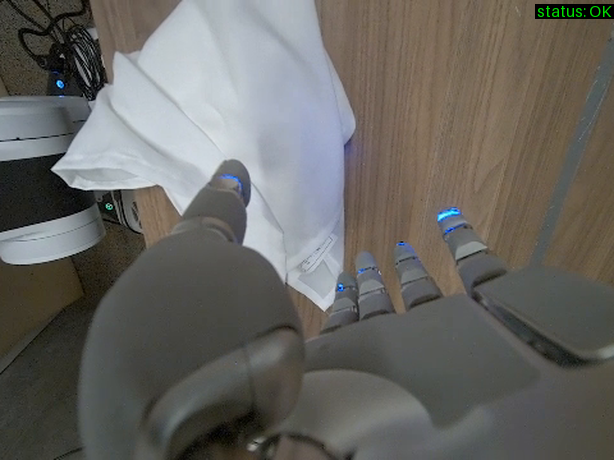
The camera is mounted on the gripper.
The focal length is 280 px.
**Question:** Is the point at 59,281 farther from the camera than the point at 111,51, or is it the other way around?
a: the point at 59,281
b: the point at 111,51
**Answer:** a

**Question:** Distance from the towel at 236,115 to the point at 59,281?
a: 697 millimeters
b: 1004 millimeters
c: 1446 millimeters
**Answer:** c

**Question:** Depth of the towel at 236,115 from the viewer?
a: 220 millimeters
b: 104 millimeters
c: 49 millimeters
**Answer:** a

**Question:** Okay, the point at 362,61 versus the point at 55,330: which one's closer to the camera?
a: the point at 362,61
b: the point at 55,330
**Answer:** a

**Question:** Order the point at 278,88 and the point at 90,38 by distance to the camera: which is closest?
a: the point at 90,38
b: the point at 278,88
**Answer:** b

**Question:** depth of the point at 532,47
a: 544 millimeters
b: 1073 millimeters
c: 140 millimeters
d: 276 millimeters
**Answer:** d

